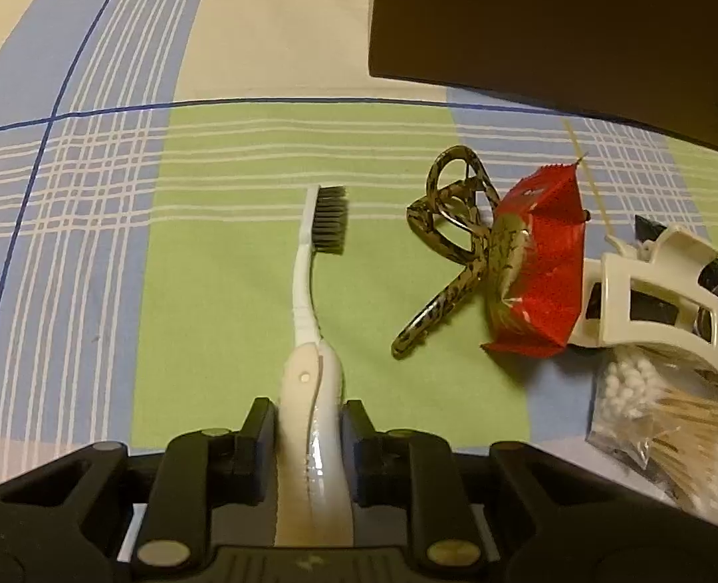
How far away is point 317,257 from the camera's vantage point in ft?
0.659

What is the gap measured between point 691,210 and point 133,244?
293 millimetres

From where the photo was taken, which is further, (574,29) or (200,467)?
(574,29)

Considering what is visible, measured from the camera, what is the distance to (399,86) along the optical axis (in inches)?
9.90

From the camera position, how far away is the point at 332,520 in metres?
0.127

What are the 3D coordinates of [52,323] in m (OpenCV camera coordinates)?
(-0.126, 0.013, 0.177)

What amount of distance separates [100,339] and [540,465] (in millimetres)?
164

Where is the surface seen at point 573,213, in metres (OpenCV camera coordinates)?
(0.070, -0.025, 0.151)

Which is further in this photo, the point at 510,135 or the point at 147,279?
the point at 510,135

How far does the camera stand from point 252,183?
21.5 centimetres

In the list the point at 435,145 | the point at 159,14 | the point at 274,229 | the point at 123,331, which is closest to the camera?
the point at 123,331

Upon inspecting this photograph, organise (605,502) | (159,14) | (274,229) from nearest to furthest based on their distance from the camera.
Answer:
(605,502)
(274,229)
(159,14)

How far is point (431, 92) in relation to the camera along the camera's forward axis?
9.91 inches

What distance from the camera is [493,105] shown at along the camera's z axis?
253 millimetres

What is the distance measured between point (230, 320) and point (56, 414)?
0.261ft

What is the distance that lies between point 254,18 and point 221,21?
21 mm

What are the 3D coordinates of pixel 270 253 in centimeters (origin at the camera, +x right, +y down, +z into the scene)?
(-3.6, -1.6, 20.0)

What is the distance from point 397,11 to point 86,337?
0.665 feet

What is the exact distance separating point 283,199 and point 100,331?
9.6cm

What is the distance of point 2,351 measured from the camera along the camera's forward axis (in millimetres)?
168

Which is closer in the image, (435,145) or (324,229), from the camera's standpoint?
(324,229)

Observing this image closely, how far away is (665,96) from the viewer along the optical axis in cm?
23.4

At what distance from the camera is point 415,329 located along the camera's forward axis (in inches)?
6.87
